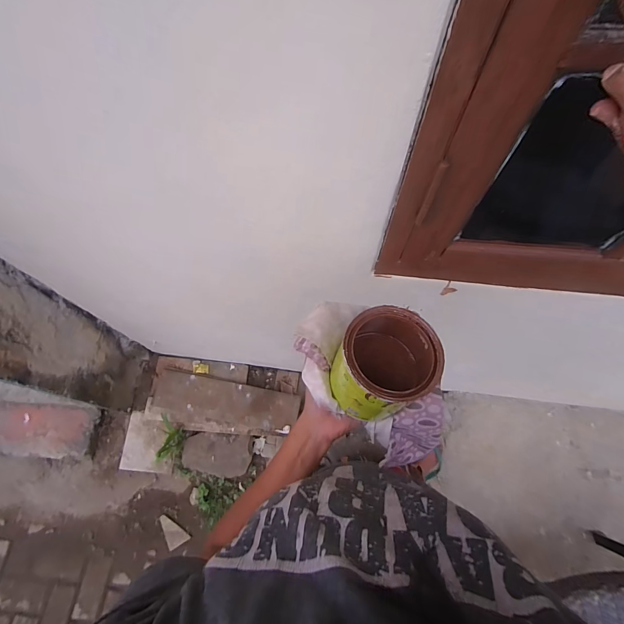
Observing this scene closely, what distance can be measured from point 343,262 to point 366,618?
1.009 meters

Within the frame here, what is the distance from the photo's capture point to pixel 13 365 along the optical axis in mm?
833

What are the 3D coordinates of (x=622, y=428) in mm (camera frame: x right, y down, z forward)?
(1222, 460, 1356)

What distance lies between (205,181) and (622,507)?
1915mm

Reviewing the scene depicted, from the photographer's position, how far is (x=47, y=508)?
4.297 feet

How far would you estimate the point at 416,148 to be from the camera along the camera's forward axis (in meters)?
0.388

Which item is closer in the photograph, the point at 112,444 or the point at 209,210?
the point at 209,210

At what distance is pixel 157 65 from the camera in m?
0.829

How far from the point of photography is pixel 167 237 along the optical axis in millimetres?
1083

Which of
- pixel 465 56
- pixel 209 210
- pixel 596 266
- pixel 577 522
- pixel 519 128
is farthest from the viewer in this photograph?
pixel 577 522

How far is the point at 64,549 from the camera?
126.7 cm

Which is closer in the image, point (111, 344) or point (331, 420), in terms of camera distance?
point (331, 420)

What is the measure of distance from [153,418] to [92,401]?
28.4 centimetres

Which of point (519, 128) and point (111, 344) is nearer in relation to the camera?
point (519, 128)

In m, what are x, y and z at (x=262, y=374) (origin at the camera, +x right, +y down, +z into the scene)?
(-0.218, 0.273, 1.445)

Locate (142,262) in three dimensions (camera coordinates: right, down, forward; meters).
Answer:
(-0.558, -0.162, 1.077)

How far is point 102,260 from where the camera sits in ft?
3.274

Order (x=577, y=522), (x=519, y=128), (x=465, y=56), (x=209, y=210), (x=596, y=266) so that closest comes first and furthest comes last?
1. (x=465, y=56)
2. (x=519, y=128)
3. (x=596, y=266)
4. (x=209, y=210)
5. (x=577, y=522)

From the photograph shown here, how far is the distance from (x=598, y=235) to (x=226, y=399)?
49.03 inches

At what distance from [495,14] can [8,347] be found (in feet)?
3.632

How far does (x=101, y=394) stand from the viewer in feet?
3.916

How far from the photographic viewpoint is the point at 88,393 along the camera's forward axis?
1127mm

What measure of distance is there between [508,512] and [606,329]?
799mm
